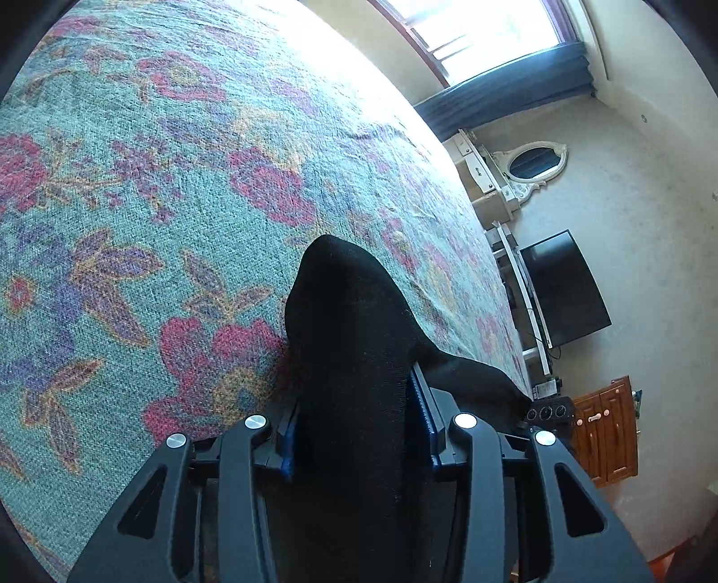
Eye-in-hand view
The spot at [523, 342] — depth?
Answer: about 65.5 inches
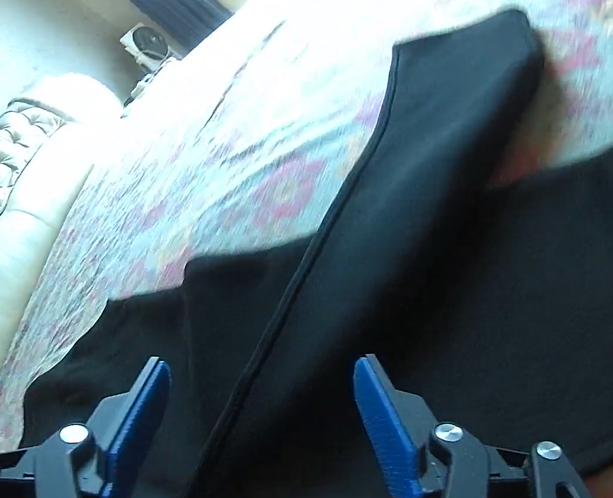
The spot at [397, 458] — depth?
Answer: about 2.9 inches
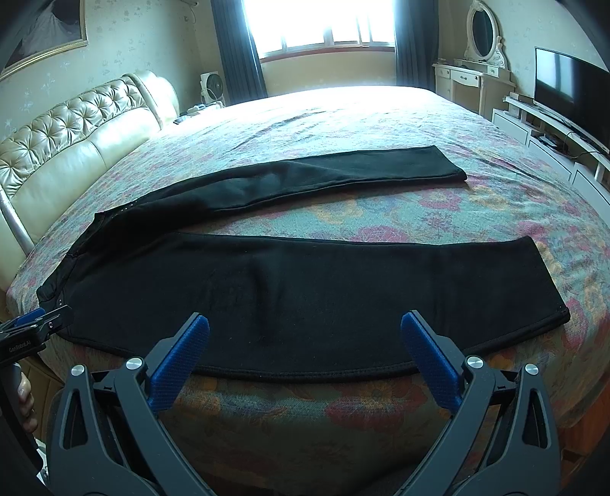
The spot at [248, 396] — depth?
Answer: about 6.4 inches
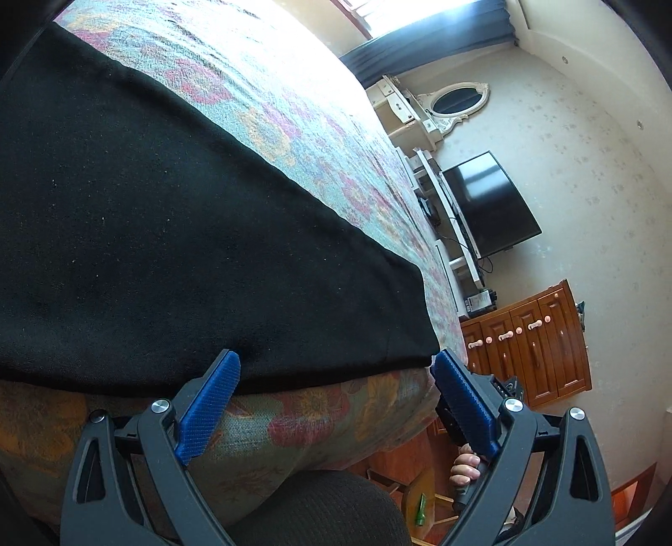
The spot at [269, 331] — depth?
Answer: about 4.9 inches
